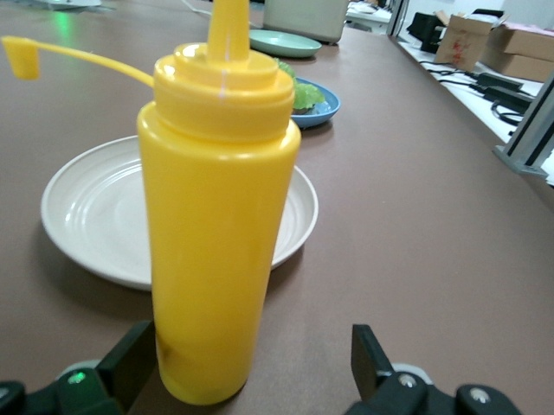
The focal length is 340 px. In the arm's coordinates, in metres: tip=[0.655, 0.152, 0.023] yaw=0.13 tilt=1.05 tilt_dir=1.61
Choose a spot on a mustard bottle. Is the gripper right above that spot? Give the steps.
Mustard bottle: at (220, 137)
Spot straight below the gripper: (257, 330)
Offset right in the picture ≈ -0.020 m
Offset up in the picture ≈ -0.017 m (as if seen from straight overhead; perspective puts the point's pixel above the landing spot)
Picture right, in the arm's axes = (cos(yaw), sin(yaw)) = (cos(0.13), sin(0.13)) = (0.992, 0.130)
Picture up, in the arm's axes = (-sin(yaw), cos(yaw)) = (-0.130, 0.992)
Move = offset right * picture right + offset up * picture up = -0.020 * (0.992, 0.130) + (-0.017) * (-0.130, 0.992) = (-0.018, -0.019) m
Target = tip + move = (0.655, 0.152) + (-0.018, -0.019) = (0.637, 0.133) m
Length of the move = sqrt((-0.018)^2 + (-0.019)^2) = 0.026 m
Lined up (within 0.02 m)? 0.026 >= 0.02, so no
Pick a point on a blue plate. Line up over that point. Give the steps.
Blue plate: at (312, 118)
Spot straight below the gripper: (257, 330)
Offset right in the picture ≈ 0.061 m
Offset up in the picture ≈ 0.316 m
Picture right, in the arm's axes = (cos(yaw), sin(yaw)) = (cos(0.13), sin(0.13)) = (0.992, 0.130)
Picture up, in the arm's axes = (-sin(yaw), cos(yaw)) = (-0.130, 0.992)
Move = offset right * picture right + offset up * picture up = 0.061 * (0.992, 0.130) + 0.316 * (-0.130, 0.992) = (0.019, 0.321) m
Target = tip + move = (0.655, 0.152) + (0.019, 0.321) = (0.674, 0.473) m
Length of the move = sqrt(0.019^2 + 0.321^2) = 0.322 m
Already lined up (within 0.02 m)? 0.322 >= 0.02, so no
